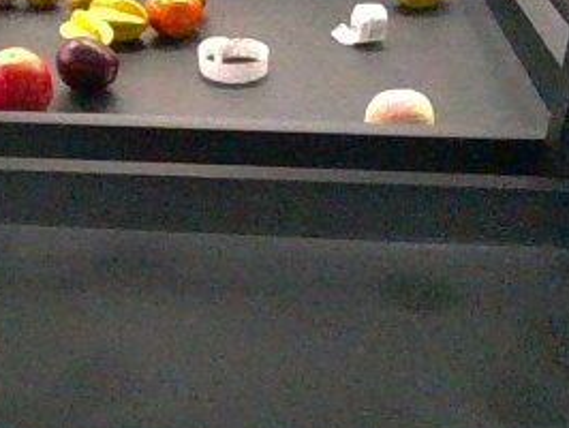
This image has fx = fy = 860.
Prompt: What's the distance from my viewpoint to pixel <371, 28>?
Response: 122.5 cm

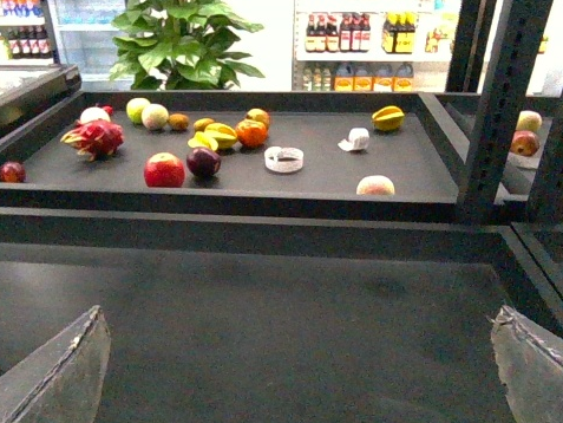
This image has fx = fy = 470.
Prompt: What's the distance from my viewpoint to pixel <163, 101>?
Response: 150.9 cm

